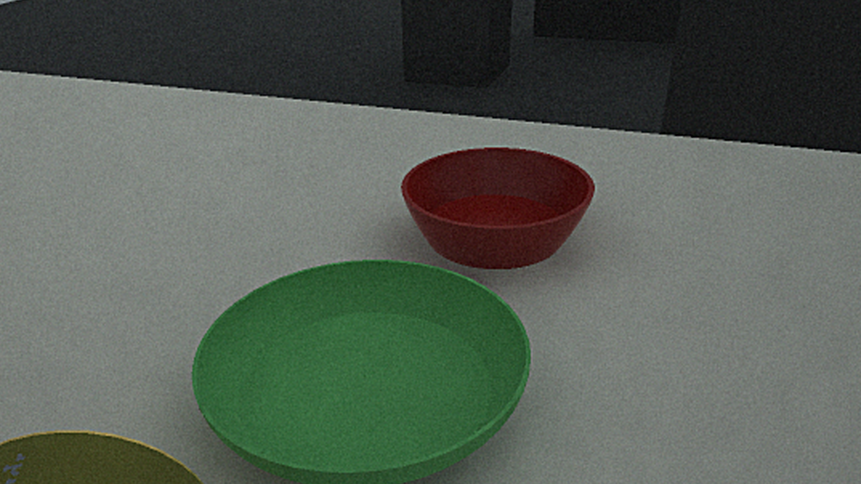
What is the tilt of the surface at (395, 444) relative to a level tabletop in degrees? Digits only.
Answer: 0
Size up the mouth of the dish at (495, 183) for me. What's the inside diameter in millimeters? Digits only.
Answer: 98
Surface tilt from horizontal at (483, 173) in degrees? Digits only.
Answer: 66
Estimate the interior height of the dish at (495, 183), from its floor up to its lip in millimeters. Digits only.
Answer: 25
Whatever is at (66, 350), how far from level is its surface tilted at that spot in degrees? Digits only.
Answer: 0
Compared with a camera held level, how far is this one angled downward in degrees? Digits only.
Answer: 29
